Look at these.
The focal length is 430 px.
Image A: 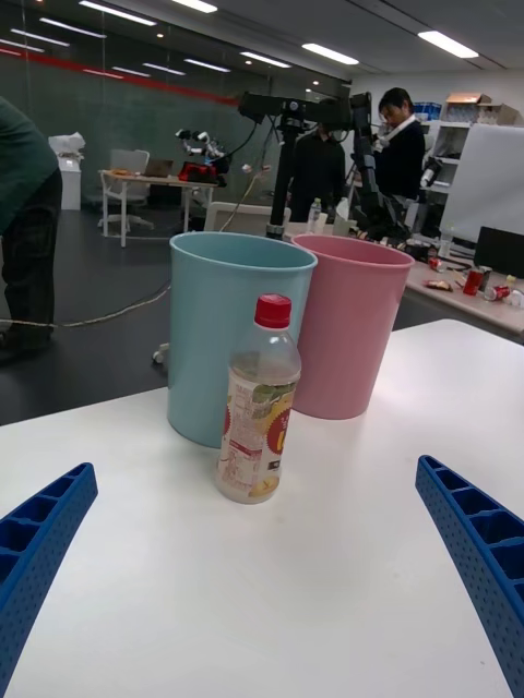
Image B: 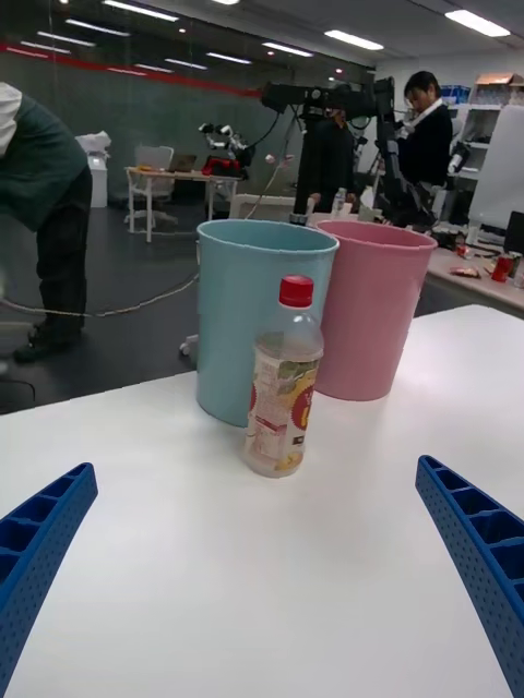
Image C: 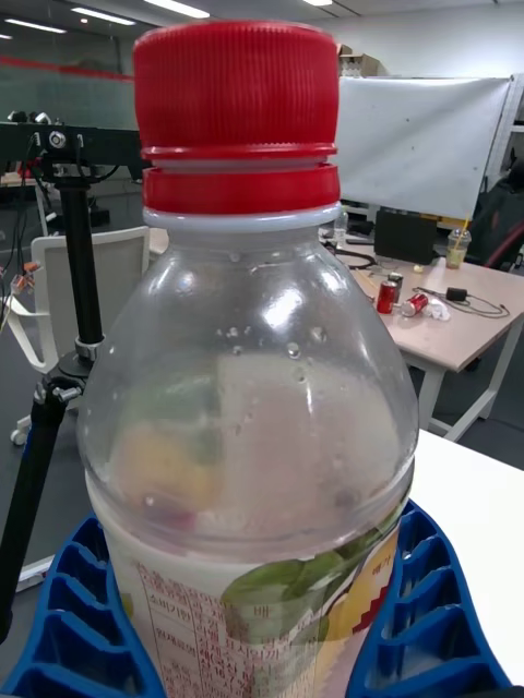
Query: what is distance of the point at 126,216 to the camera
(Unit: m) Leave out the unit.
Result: 5.73
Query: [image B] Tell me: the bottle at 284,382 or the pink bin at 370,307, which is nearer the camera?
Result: bottle
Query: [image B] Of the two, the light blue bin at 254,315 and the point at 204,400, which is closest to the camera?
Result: light blue bin at 254,315
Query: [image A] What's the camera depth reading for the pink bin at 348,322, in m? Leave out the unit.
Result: 0.53
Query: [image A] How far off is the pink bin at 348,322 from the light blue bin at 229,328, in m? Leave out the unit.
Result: 0.17
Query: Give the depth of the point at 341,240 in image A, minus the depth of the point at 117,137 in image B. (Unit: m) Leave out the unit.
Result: -5.59
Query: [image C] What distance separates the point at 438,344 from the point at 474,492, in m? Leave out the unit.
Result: 0.72
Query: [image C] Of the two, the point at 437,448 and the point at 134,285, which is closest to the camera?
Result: point at 437,448
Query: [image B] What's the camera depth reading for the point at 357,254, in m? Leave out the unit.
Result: 0.52
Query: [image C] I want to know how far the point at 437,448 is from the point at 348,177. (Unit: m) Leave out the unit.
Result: 6.04
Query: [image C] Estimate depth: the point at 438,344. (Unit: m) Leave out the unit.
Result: 1.25
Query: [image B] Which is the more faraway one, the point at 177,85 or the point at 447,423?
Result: point at 177,85
